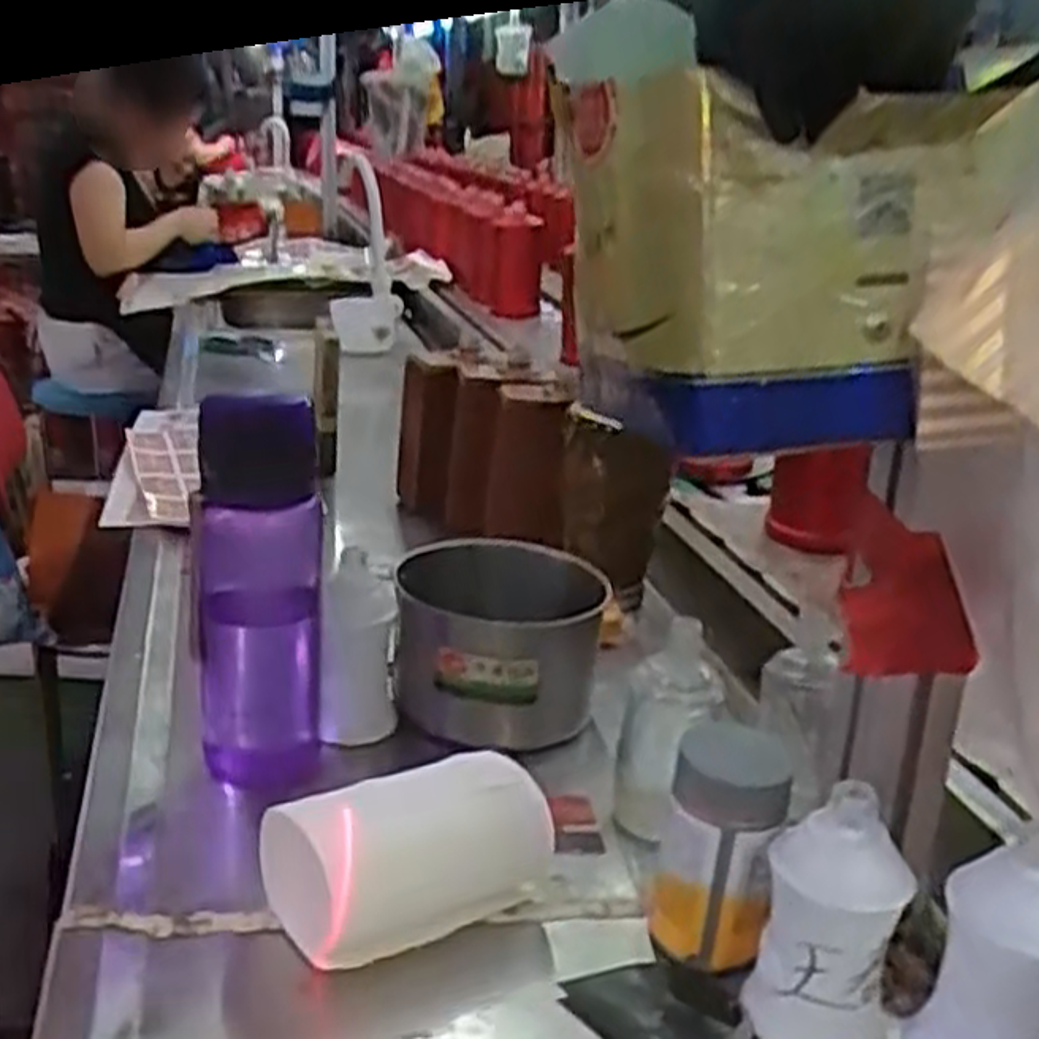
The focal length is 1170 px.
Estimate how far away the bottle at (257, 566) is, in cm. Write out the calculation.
Edges: (257, 393), (257, 788)
Actual size ≈ 22.9 cm
Size in the image = 788 - 393 = 395 px
Depth = focal length × actual size / size in the image = 1170 × 22.9 / 395 = 67.8 cm
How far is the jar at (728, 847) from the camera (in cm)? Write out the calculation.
Edges: (745, 724), (697, 970)
Actual size ≈ 11.6 cm
Size in the image = √((745 - 697)² + (970 - 724)²) = 251 px
Depth = focal length × actual size / size in the image = 1170 × 11.6 / 251 = 54.1 cm
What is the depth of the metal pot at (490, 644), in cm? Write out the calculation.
Edges: (395, 592), (611, 592)
Actual size ≈ 14.5 cm
Size in the image = 611 - 395 = 216 px
Depth = focal length × actual size / size in the image = 1170 × 14.5 / 216 = 78.5 cm
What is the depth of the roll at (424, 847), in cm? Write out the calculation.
Edges: (266, 901), (553, 820)
Actual size ≈ 14.7 cm
Size in the image = √((553 - 266)² + (901 - 820)²) = 298 px
Depth = focal length × actual size / size in the image = 1170 × 14.7 / 298 = 57.7 cm
